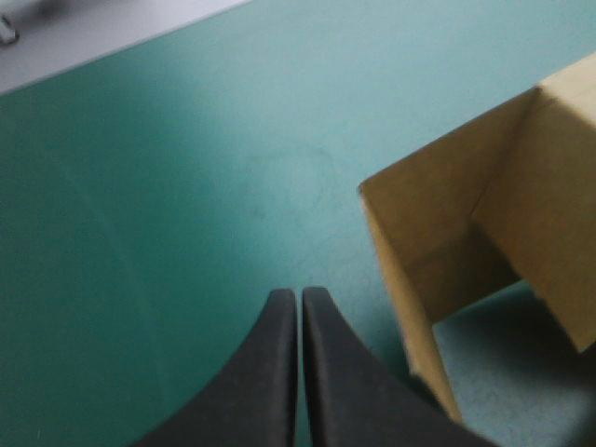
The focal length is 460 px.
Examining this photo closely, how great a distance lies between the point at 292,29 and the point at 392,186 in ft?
1.137

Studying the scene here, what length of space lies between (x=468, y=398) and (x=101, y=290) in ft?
1.032

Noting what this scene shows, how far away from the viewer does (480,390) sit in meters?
0.338

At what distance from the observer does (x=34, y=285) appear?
1.400 ft

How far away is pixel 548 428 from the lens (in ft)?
1.058

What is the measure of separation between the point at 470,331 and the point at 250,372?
0.322 meters

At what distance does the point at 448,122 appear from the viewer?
0.445 metres

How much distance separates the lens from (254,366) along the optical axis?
8.0 centimetres

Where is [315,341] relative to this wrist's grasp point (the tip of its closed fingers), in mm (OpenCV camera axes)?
(2, -4, -31)

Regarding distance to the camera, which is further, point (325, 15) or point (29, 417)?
point (325, 15)

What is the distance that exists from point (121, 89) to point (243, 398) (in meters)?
0.520

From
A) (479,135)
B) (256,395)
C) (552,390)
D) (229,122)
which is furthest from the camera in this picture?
(229,122)

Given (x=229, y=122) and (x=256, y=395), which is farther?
(x=229, y=122)

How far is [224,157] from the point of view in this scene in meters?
0.464

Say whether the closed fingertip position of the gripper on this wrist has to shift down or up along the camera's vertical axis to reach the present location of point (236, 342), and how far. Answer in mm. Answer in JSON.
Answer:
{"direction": "down", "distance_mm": 84}

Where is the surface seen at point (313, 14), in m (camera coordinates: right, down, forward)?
(0.022, -0.219, 0.543)

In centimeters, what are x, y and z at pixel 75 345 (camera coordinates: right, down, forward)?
(-18.5, 12.3, 39.5)

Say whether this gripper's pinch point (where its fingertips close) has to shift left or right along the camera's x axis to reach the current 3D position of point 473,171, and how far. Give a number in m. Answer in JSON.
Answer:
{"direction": "right", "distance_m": 0.098}

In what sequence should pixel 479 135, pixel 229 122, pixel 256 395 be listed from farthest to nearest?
1. pixel 229 122
2. pixel 479 135
3. pixel 256 395

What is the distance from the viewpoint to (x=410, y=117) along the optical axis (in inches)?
17.89

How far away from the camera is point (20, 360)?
1.298ft

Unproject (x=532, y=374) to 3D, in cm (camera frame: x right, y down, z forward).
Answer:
(17.3, 12.7, 33.9)

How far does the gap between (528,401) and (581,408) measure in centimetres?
3.5

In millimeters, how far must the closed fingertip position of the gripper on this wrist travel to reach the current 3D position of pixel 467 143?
162

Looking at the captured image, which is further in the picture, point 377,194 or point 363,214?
point 363,214

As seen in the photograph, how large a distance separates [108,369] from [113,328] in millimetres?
33

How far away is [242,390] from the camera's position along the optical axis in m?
0.073
